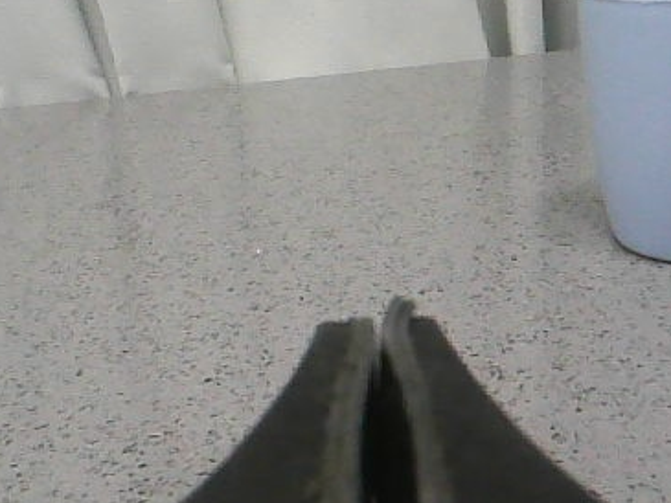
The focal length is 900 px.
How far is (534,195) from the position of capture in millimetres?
420

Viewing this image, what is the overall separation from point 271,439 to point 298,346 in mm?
236

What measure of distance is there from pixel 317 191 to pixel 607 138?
0.165 meters

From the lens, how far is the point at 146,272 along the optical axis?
39.3cm

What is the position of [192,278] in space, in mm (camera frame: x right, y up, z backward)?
(-60, -11, -382)

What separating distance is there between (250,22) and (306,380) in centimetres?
60.3

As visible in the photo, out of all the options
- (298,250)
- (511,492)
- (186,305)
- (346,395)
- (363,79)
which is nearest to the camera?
(511,492)

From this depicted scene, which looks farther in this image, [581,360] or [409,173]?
[409,173]

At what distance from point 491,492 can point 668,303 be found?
0.265 meters

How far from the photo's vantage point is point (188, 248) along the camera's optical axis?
1.345 ft

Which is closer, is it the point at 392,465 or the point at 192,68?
the point at 392,465

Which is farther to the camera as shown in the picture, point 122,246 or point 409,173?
point 409,173

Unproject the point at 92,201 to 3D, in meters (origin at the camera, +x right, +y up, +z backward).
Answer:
(-0.128, 0.027, -0.482)

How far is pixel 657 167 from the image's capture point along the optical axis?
1.061 feet

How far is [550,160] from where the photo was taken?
0.460 m

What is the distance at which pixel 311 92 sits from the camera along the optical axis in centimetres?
63.4

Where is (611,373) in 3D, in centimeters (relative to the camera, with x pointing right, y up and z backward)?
(8.6, -3.8, -28.4)

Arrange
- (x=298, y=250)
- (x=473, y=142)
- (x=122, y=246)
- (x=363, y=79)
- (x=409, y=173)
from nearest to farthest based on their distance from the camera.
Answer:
(x=298, y=250) → (x=122, y=246) → (x=409, y=173) → (x=473, y=142) → (x=363, y=79)

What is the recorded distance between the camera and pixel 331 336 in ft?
0.369

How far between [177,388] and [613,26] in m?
0.193

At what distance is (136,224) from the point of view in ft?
1.451

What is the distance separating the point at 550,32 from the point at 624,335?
1.466ft

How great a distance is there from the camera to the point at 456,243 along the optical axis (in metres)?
0.384
